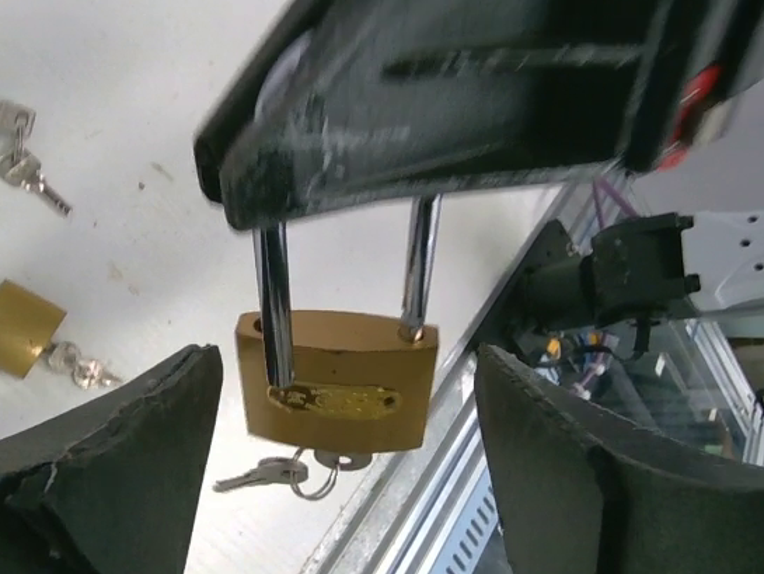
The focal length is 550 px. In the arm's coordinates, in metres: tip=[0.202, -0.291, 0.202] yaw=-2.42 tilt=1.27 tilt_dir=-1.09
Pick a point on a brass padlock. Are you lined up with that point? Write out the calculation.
Brass padlock: at (337, 382)
Where the gripper would land if lowered straight down: (345, 357)
Gap right in the picture ≈ -0.003 m
Gap up in the picture ≈ -0.008 m
Picture right, in the arm's axes = (cos(yaw), sin(yaw)) = (cos(-2.42), sin(-2.42)) = (-0.751, -0.661)
Picture up, in the arm's axes = (-sin(yaw), cos(yaw)) = (0.661, -0.751)
Move = gap right × picture right + gap up × picture up = -0.003 × (-0.751, -0.661) + (-0.008) × (0.661, -0.751) = (-0.003, 0.008) m
Target = tip + move = (0.202, -0.291) + (-0.003, 0.008) = (0.199, -0.283) m
Distance to move = √((-0.003)² + 0.008²) = 0.009 m
Lined up (within 0.02 m)? 0.009 < 0.02, so yes
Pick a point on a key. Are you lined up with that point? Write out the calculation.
Key: at (18, 171)
Where the gripper would land if lowered straight down: (345, 357)
Gap right in the picture ≈ -0.075 m
Gap up in the picture ≈ 0.109 m
Picture right, in the arm's axes = (cos(yaw), sin(yaw)) = (cos(-2.42), sin(-2.42)) = (-0.751, -0.661)
Picture up, in the arm's axes = (-sin(yaw), cos(yaw)) = (0.661, -0.751)
Move = gap right × picture right + gap up × picture up = -0.075 × (-0.751, -0.661) + 0.109 × (0.661, -0.751) = (0.128, -0.032) m
Target = tip + move = (0.202, -0.291) + (0.128, -0.032) = (0.330, -0.323) m
Distance to move = √(0.128² + (-0.032)²) = 0.132 m
Lined up (within 0.02 m)? 0.132 ≥ 0.02, so no
